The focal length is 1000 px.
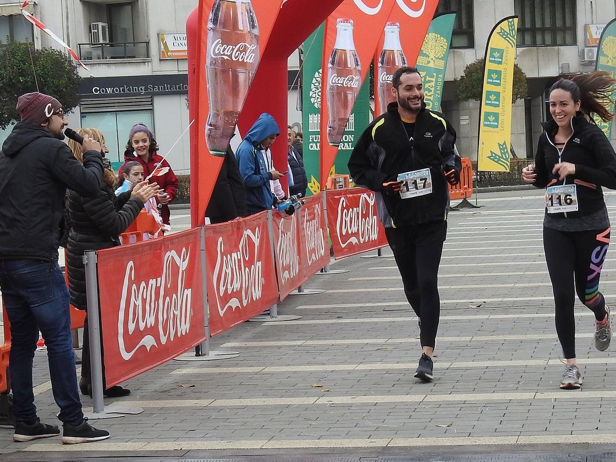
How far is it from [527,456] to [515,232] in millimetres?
13081

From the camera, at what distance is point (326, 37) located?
47.0ft

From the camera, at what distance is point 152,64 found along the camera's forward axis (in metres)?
42.5

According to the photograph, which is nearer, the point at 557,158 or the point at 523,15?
the point at 557,158

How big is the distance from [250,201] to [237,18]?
2288 millimetres

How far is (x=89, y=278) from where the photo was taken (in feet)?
19.7

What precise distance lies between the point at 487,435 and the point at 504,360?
2067mm

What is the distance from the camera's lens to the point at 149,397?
695 centimetres

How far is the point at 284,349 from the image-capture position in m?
8.48

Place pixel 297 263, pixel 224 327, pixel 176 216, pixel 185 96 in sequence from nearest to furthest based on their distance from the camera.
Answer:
pixel 224 327 < pixel 297 263 < pixel 176 216 < pixel 185 96

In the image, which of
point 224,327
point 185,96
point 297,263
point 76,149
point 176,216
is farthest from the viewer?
point 185,96

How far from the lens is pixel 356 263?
48.3 ft

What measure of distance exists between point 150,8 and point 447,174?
37239 mm

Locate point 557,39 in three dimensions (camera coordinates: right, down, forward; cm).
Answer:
(1158, -888, 4626)

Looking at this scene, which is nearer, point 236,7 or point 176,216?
point 236,7

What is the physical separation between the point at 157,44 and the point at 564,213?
37605 millimetres

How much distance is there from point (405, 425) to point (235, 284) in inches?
137

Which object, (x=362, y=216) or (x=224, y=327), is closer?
(x=224, y=327)

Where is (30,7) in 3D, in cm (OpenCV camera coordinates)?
(-1102, -885, 3980)

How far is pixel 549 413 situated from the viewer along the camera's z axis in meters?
5.76

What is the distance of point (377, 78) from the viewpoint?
16.5 metres

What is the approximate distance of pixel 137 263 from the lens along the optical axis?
6.53 m

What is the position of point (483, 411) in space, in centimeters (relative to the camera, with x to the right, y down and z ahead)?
(104, 107, 590)
